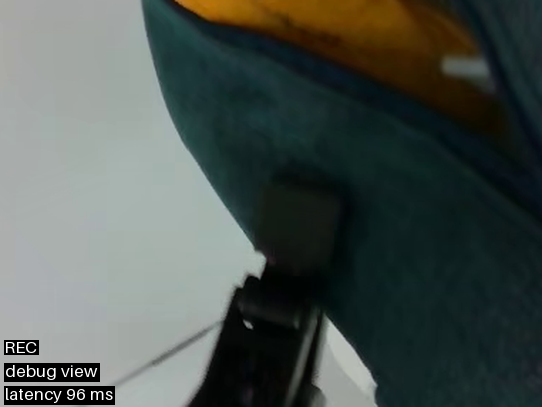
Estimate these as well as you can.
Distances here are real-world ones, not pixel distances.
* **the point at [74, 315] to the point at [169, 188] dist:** 0.09 m
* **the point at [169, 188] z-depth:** 0.48 m
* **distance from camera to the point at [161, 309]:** 0.52 m
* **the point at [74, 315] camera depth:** 0.48 m
